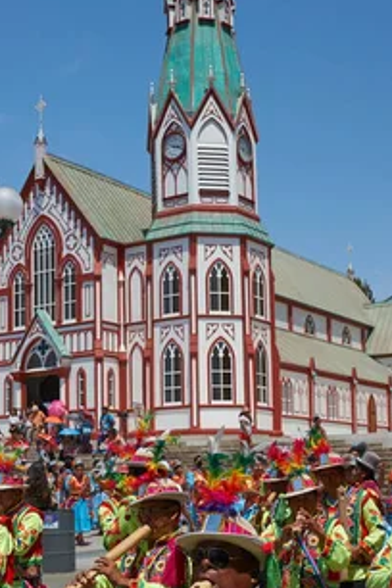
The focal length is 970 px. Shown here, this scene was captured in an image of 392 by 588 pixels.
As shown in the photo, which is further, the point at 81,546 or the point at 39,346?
the point at 39,346

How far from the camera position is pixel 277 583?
343 cm

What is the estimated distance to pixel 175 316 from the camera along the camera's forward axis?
131 ft

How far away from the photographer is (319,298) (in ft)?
182

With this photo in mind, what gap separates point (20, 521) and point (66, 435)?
26.9 m

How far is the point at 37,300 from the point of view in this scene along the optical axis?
141 ft

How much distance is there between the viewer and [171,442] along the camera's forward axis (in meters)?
9.70

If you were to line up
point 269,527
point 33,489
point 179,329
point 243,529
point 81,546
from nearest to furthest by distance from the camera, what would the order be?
point 243,529
point 269,527
point 33,489
point 81,546
point 179,329

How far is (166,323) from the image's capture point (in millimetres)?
40237

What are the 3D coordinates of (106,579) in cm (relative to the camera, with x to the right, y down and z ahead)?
(-57, 182, 601)

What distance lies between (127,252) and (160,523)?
36340 mm

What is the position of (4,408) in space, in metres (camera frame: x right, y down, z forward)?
(-8.68, 5.17, 43.28)

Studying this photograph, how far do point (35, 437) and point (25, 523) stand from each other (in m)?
23.1

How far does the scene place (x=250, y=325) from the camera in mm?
40444

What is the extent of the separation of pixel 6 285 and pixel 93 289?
524 centimetres

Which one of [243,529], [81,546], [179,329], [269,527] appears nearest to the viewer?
[243,529]

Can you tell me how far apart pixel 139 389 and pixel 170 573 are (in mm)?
36239

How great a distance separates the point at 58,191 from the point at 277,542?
1469 inches

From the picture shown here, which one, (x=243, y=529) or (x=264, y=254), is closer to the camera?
(x=243, y=529)

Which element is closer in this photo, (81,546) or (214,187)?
(81,546)

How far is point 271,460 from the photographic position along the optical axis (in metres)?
8.86

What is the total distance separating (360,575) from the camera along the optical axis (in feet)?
28.9

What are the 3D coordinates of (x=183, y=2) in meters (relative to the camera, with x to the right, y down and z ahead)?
(-0.58, -12.41, 43.02)
